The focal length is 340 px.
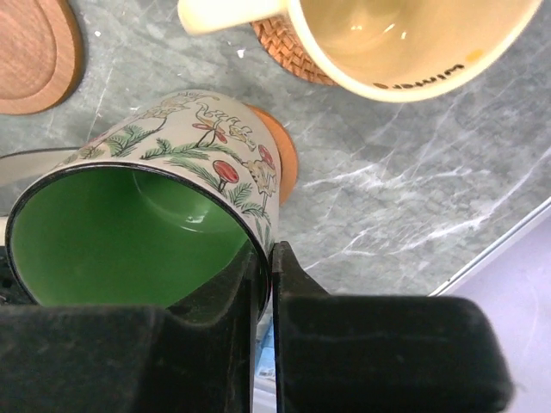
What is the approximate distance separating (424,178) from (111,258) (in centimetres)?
21.3

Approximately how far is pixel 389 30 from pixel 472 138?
0.347 feet

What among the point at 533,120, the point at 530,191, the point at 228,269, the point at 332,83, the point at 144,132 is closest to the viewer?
the point at 228,269

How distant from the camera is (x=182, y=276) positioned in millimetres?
193

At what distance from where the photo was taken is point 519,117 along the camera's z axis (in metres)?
0.23

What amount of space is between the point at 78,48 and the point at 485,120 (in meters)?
0.26

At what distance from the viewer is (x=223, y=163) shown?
0.425 ft

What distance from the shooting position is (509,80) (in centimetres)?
21.6

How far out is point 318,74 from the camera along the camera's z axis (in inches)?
7.88

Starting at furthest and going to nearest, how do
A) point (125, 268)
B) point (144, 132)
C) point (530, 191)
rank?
point (530, 191) → point (125, 268) → point (144, 132)

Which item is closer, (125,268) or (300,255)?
(125,268)

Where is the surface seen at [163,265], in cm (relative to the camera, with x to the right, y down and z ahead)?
(-6.9, 3.5, 19.5)

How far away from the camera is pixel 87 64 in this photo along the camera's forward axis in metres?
0.19

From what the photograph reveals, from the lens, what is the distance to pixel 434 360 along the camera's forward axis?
0.099 ft

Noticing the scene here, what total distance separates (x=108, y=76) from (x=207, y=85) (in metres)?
0.06

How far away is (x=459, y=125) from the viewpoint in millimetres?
230

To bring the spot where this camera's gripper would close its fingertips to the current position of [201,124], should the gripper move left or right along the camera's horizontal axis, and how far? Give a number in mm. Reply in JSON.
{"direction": "left", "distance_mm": 32}

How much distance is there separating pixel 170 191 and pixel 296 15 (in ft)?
0.48

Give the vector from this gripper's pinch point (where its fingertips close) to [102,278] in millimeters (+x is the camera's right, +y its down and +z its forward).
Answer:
(-86, 20, 17)

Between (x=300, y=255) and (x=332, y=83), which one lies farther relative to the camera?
(x=300, y=255)

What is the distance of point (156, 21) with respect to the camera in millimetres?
184

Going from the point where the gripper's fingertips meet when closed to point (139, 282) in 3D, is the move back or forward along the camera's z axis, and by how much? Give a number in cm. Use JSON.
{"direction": "forward", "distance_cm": 3.0}

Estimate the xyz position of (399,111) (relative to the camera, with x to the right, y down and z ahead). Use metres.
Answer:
(0.077, -0.061, 0.222)

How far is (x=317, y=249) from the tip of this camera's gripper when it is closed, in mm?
134

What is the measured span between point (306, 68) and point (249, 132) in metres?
0.06

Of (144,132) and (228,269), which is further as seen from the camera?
(144,132)

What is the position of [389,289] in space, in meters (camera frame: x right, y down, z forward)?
(0.099, 0.079, 0.310)
